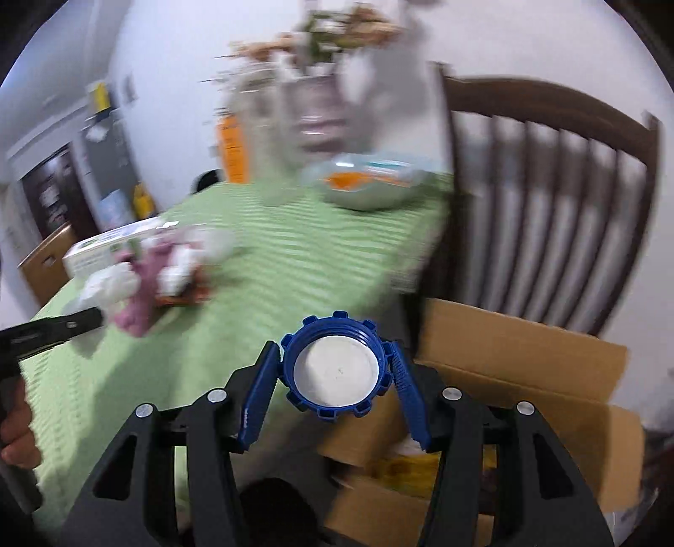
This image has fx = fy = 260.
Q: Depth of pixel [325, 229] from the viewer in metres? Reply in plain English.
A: 0.344 metres.
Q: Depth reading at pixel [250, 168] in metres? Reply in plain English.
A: Pixel [250, 168] sits about 0.450 metres away.
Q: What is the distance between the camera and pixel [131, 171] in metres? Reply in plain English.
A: Estimated at 2.056 metres.
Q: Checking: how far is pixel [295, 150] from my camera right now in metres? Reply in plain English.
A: Roughly 0.458 metres from the viewpoint.
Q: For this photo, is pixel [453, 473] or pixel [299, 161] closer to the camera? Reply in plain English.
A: Pixel [453, 473], by the look of it.
